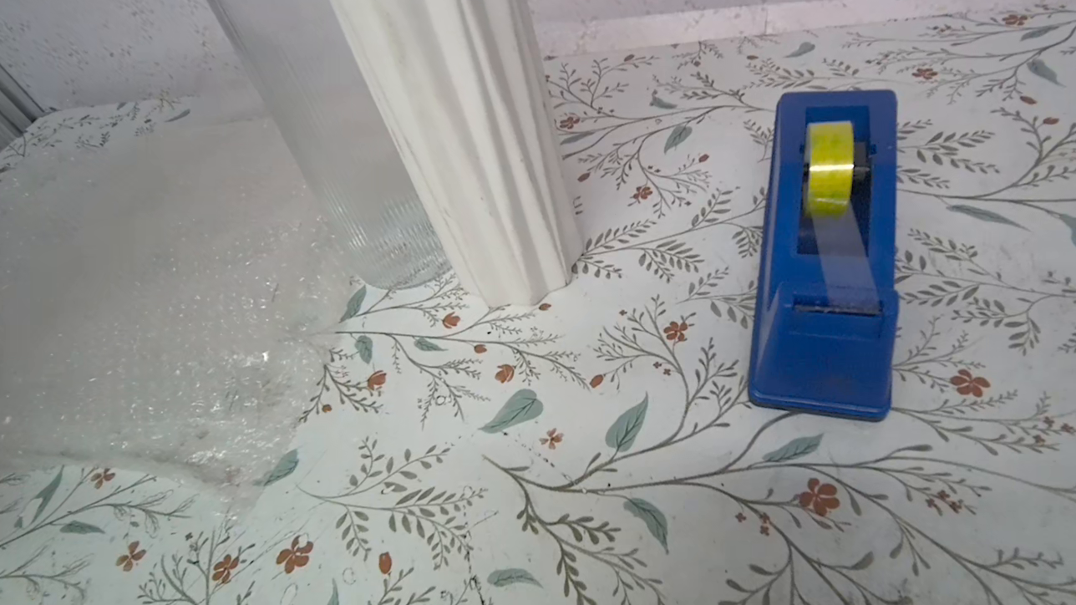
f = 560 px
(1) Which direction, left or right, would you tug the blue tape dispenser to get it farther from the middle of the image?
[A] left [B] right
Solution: B
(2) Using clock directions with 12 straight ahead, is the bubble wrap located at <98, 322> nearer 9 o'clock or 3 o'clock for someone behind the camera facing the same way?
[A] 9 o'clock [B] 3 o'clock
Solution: A
